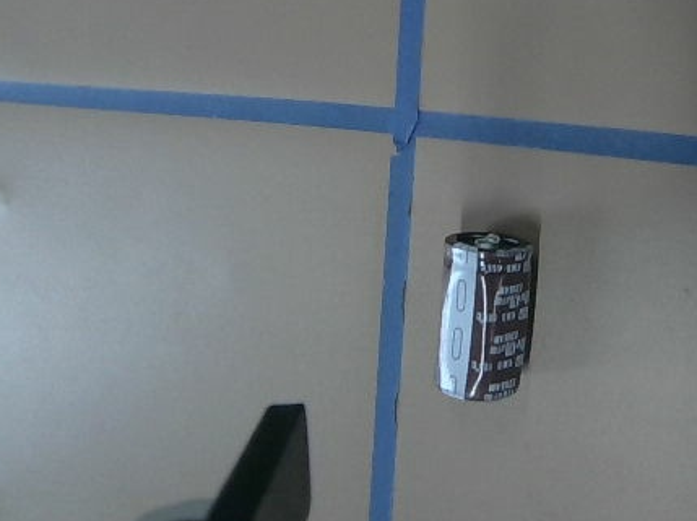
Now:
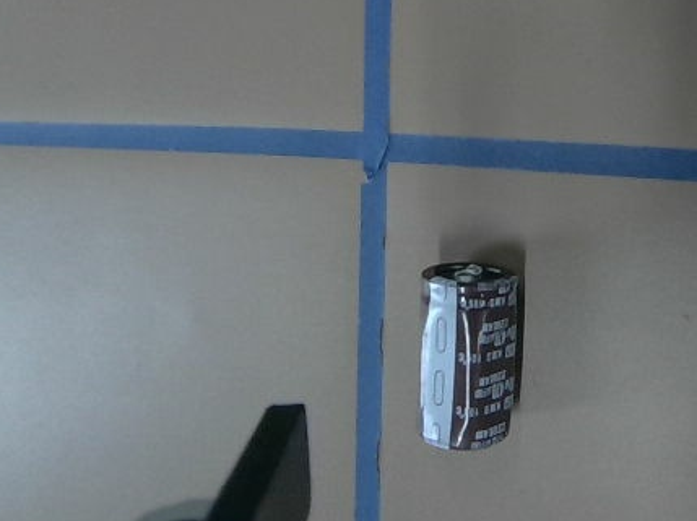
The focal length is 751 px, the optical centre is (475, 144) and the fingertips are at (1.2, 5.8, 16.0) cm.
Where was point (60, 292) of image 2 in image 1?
[106, 245]
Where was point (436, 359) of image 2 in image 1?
[455, 317]
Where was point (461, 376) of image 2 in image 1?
[477, 333]
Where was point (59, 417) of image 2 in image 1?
[100, 361]
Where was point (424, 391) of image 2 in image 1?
[443, 346]
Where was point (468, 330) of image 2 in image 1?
[486, 292]
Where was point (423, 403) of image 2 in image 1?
[441, 357]
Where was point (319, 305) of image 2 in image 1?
[347, 266]
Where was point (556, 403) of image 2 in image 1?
[563, 363]
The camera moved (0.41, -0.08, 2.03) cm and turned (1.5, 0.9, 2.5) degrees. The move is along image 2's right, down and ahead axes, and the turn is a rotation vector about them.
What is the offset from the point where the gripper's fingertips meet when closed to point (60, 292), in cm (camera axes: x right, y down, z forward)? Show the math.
Same point in image 1: (106, 245)
Lens distortion: small
With the camera's turn undone = (106, 245) rotated by (-1.5, -0.9, -2.5) degrees = (95, 282)
Disparity in x = 95 − 60 = 35 px
Pixels from centre = 95 − 475 = -380 px
Depth = (focal length × move right − pixels from centre × move ahead) ÷ disparity = (751 × 0.41 − (-380) × 2.03) ÷ 35 = (307.91 − (-771.4)) ÷ 35 = 1079.31 ÷ 35 = 30.8 cm
Right of the camera = (x − centre x) × depth ÷ focal length = (60 − 475) × 30.8 ÷ 751 = -17.0 cm
Down from the camera = (y − centre y) × depth ÷ focal length = (292 − 144) × 30.8 ÷ 751 = 6.1 cm
From the fingertips = (right, down, depth) − fingertips = (-17.0, 6.1, 30.8) − (1.2, 5.8, 16.0) = (-18.2, 0.3, 14.8) cm
If I closed now, would that point be between the fingertips? no
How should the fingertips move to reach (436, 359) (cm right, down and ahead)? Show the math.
Same point in image 1: (455, 317)
Lens distortion: small
With the camera's turn undone = (455, 317) rotated by (-1.5, -0.9, -2.5) degrees = (451, 339)
Disparity in y = 339 − 359 = -20 px
Pixels from centre = 339 − 144 = 195 px
Depth = (focal length × move down − pixels from centre × move ahead) ÷ disparity = (751 × (-0.08) − 195 × 2.03) ÷ (-20) = (-60.08 − 395.85) ÷ (-20) = -455.93 ÷ (-20) = 22.8 cm
Right of the camera = (x − centre x) × depth ÷ focal length = (436 − 475) × 22.8 ÷ 751 = -1.2 cm
Down from the camera = (y − centre y) × depth ÷ focal length = (359 − 144) × 22.8 ÷ 751 = 6.5 cm
From the fingertips = (right, down, depth) − fingertips = (-1.2, 6.5, 22.8) − (1.2, 5.8, 16.0) = (-2.4, 0.7, 6.8) cm
If I closed now, would that point be between the fingertips? no
